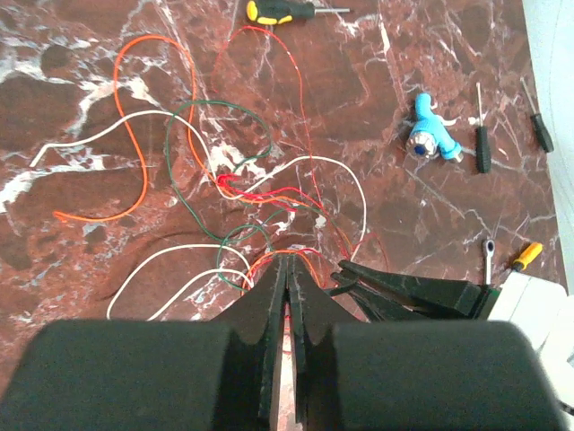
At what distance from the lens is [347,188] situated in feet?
1.390

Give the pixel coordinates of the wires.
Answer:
(260,195)

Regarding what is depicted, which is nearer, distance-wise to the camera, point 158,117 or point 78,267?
point 78,267

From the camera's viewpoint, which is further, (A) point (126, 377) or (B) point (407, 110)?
(B) point (407, 110)

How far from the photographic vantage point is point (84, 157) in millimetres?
293

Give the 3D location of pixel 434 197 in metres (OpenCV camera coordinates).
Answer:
(0.207, -0.028, 0.495)

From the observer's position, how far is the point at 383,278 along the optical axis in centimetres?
28.3

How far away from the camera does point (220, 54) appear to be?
35.4 centimetres

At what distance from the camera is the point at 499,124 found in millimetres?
580

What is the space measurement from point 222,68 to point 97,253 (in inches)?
8.40

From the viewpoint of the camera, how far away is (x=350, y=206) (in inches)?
16.68

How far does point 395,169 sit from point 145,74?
0.314 m

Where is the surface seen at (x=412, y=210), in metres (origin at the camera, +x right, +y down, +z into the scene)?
(0.167, -0.008, 0.473)

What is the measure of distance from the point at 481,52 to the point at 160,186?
1.811 ft

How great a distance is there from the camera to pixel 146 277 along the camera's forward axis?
1.023 feet

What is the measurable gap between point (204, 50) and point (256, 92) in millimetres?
64

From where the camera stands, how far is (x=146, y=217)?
1.030ft

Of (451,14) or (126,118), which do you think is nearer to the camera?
(126,118)
